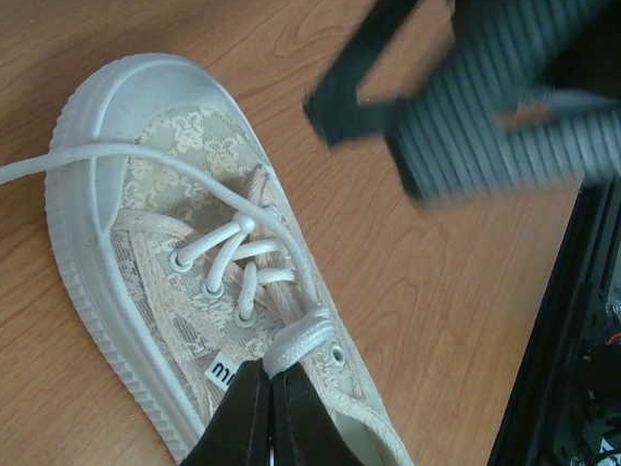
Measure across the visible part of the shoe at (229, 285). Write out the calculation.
Physical size ≈ 9.9 cm
Edges: (125, 383), (297, 222)
Apparent size = sqrt((297 - 125)^2 + (383 - 222)^2) = 236 px
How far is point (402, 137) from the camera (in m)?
0.066
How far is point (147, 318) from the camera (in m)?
0.151
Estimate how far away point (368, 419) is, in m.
0.159
